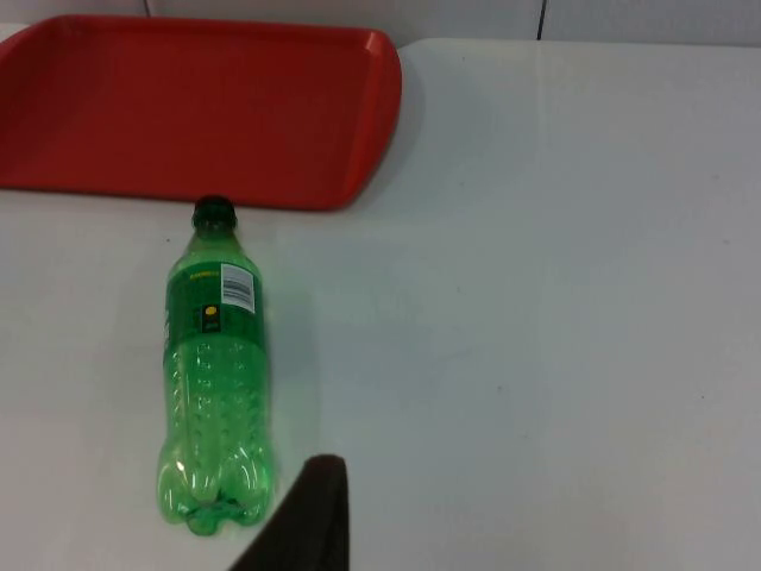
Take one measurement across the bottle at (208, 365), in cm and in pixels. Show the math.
True size ≈ 6.0 cm
Edges: (163, 365), (266, 365)
Apparent size = 266 - 163 = 103 px
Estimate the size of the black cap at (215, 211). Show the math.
True size ≈ 2.7 cm
Edges: (195, 211), (234, 212)
Apparent size = √((234 - 195)² + (212 - 211)²) = 39 px
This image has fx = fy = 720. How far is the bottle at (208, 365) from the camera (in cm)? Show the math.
Distance from the camera = focal length × true size / apparent size = 720 × 6.0 / 103 = 41.9 cm
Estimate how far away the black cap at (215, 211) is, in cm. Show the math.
Distance from the camera = focal length × true size / apparent size = 720 × 2.7 / 39 = 49.8 cm
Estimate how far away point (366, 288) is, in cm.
52.4
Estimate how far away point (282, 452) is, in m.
0.439
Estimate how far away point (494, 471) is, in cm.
42.8
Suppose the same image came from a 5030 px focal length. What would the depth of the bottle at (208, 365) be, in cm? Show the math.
Distance from the camera = focal length × true size / apparent size = 5030 × 6.0 / 103 = 293.0 cm
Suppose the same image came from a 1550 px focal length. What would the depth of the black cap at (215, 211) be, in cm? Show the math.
Distance from the camera = focal length × true size / apparent size = 1550 × 2.7 / 39 = 107.3 cm
